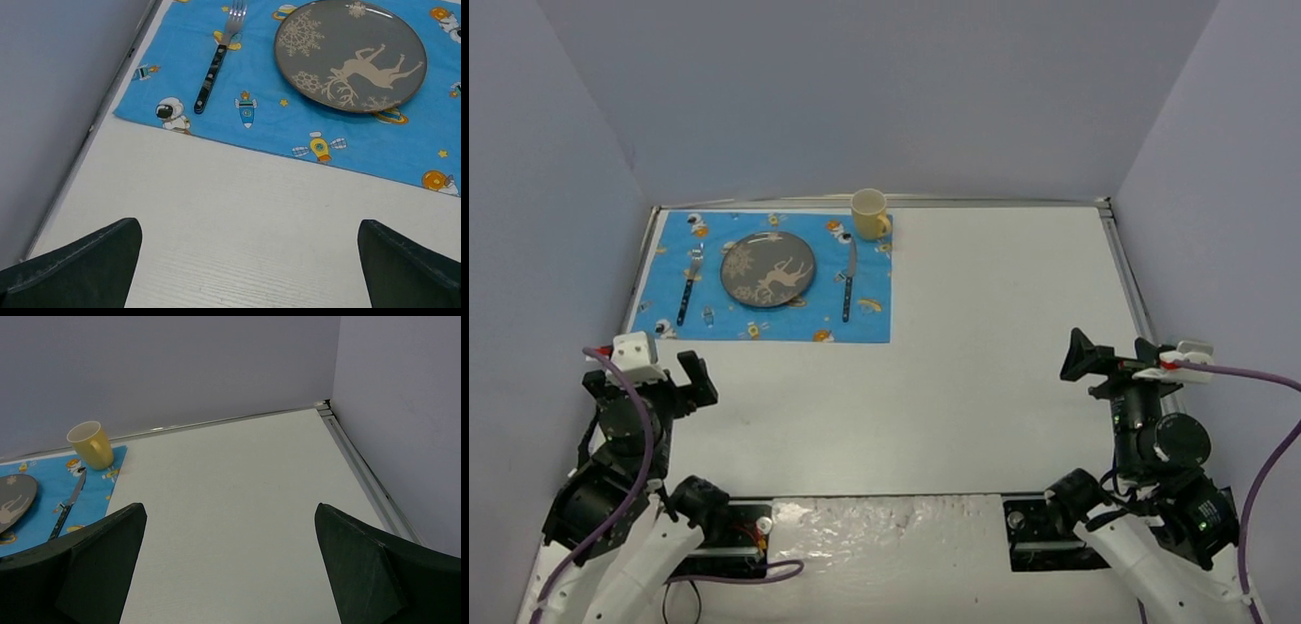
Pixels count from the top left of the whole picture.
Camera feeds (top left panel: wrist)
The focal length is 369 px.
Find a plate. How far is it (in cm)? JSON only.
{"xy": [350, 54], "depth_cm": 52.1}
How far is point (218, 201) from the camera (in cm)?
41.8
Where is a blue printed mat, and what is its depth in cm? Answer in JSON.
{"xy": [409, 155], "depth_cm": 45.6}
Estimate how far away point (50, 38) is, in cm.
39.0
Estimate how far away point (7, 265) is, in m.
0.387
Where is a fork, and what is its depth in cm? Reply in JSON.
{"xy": [215, 60], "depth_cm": 50.2}
